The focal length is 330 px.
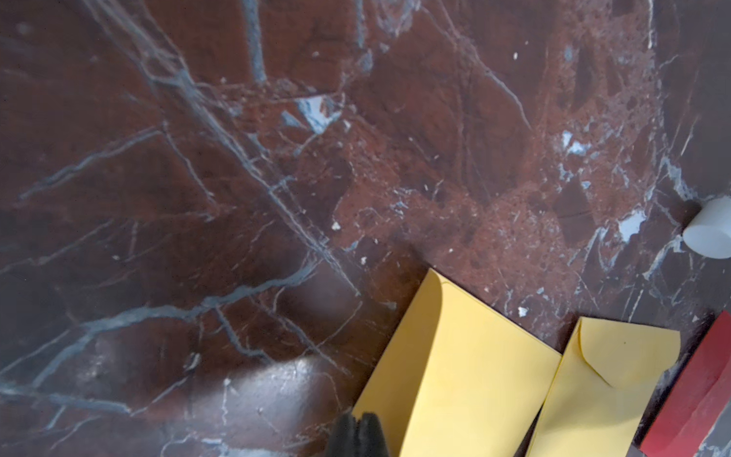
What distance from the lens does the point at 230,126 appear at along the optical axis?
0.090 metres

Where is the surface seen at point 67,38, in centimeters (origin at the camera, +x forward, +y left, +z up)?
(7.3, 6.6, 3.9)

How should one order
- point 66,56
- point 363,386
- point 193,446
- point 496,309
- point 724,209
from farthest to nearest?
point 724,209
point 496,309
point 363,386
point 193,446
point 66,56

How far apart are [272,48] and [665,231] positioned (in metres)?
0.224

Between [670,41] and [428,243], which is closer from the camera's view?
[428,243]

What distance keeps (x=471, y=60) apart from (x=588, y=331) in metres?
0.144

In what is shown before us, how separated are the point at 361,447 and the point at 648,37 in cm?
19.4

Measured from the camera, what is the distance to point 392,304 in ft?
0.401

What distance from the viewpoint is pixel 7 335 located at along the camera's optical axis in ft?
0.253

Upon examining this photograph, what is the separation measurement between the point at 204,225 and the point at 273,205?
0.065 ft

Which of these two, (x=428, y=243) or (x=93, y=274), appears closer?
(x=93, y=274)

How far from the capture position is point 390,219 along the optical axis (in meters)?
0.115

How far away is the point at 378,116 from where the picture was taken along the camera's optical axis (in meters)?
0.106

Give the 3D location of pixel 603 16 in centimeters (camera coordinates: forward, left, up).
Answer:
(13.8, -9.5, 7.9)

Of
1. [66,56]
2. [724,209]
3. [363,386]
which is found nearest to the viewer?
[66,56]

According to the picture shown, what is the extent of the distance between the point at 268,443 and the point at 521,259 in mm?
123

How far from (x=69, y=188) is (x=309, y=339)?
0.077 m

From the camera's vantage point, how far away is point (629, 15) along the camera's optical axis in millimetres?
144

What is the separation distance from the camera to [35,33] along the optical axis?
7.1cm

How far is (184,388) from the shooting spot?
0.317 feet

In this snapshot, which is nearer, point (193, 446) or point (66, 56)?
point (66, 56)

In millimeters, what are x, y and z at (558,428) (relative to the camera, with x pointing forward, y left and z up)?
(182, -108, -106)

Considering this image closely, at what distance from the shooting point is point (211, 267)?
0.308ft
